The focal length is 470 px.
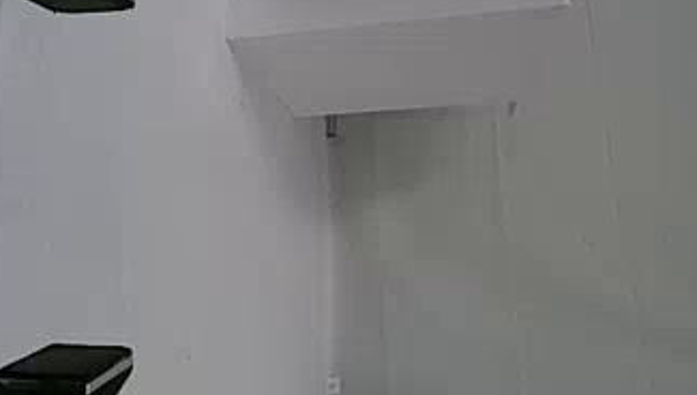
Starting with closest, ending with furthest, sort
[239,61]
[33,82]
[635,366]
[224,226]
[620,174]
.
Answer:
1. [33,82]
2. [224,226]
3. [239,61]
4. [635,366]
5. [620,174]

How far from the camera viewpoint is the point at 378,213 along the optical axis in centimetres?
106.8

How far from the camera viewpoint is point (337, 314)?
104.5cm

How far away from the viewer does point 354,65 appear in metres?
0.633

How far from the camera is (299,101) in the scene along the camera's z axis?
0.765m

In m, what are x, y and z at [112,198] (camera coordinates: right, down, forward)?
(-0.180, 0.001, 0.356)

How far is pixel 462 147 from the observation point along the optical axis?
106.2 centimetres

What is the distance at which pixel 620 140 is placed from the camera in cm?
100.8

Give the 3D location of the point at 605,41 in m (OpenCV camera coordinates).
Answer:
(0.602, -0.364, 1.050)

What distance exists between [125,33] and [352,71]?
34.0cm

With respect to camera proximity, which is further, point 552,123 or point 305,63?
point 552,123

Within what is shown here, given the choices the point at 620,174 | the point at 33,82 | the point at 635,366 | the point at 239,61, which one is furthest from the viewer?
the point at 620,174

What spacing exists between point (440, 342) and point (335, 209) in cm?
37.3

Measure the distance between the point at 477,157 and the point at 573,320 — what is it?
0.400 m

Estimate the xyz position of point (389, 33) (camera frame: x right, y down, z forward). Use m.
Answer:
(0.049, -0.198, 0.550)

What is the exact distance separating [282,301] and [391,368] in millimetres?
396

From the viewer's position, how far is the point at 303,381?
824 millimetres

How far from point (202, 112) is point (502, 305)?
0.763 m

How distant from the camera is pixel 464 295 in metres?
1.008

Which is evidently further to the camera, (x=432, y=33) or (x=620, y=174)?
(x=620, y=174)

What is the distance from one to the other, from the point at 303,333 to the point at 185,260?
425mm

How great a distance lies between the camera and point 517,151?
3.413 ft

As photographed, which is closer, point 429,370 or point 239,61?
point 239,61
